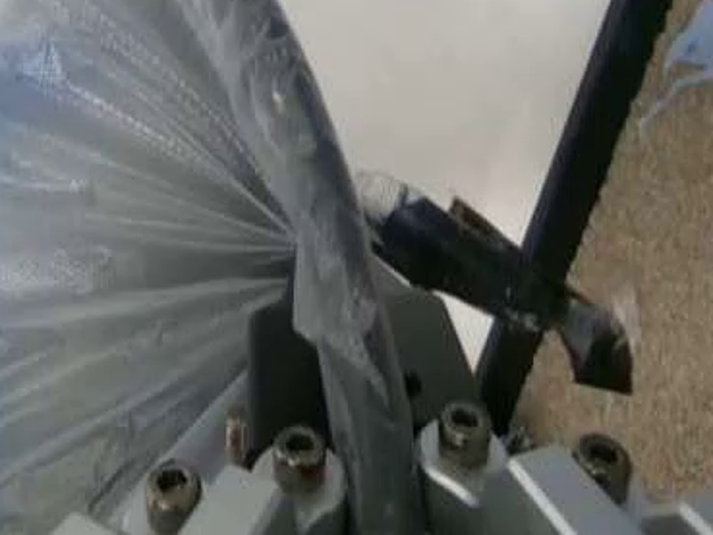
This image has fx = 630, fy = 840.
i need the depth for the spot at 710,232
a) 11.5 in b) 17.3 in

b

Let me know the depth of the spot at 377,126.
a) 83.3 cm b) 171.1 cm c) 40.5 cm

c

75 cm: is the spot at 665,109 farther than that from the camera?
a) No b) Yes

a

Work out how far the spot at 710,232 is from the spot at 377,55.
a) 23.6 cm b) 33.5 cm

a

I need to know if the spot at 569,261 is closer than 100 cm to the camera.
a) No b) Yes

b

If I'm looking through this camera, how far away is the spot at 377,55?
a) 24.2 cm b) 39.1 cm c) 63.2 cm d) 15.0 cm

b

